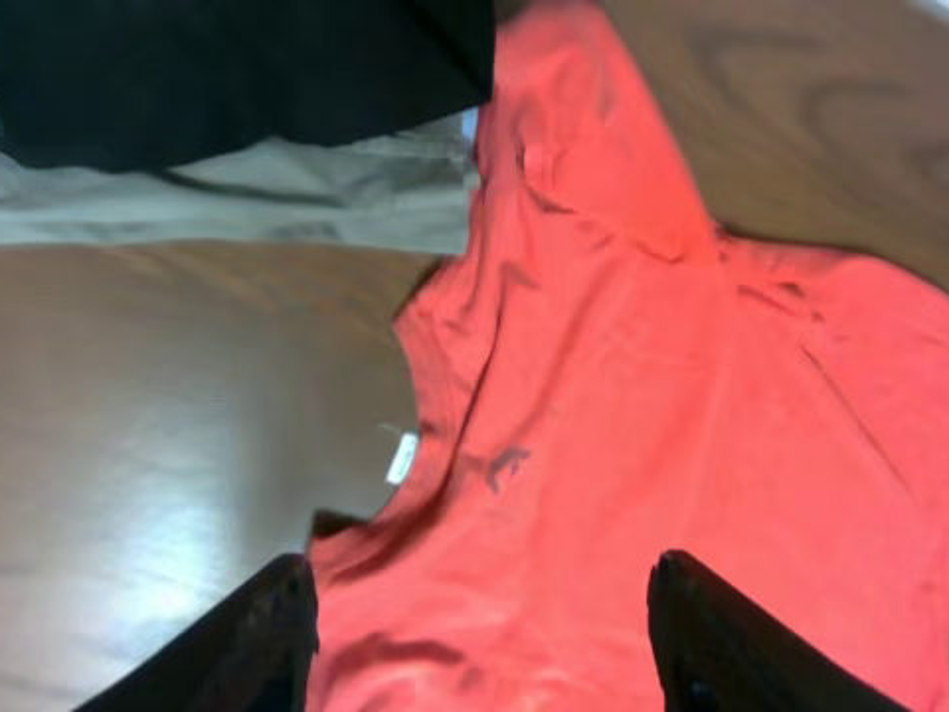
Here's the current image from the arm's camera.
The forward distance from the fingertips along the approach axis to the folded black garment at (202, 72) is 8.8 inches.
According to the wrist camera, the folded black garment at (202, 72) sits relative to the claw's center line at 2.4 inches up.
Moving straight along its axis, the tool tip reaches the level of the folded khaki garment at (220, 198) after 9.5 inches.
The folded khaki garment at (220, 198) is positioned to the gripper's left.
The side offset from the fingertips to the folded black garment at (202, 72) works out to 4.6 inches to the left.
